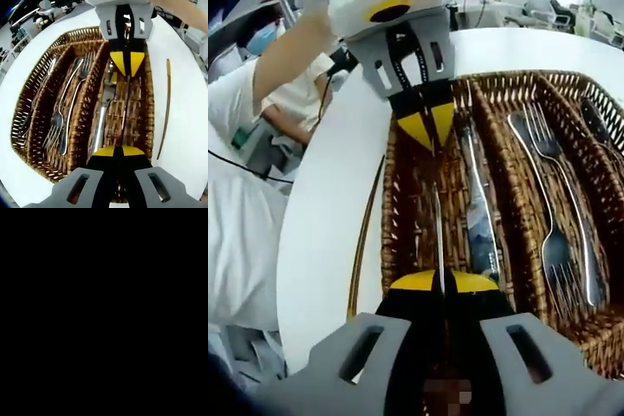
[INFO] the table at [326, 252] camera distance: 18.5 cm.
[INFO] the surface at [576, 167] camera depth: 11.6 cm.
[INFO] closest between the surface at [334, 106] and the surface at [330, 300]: The surface at [330, 300].
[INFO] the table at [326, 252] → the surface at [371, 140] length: 15.1 cm.
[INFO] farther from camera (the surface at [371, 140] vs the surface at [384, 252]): The surface at [371, 140].
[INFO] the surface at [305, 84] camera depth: 62.4 cm.
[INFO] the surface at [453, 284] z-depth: 9.6 cm.
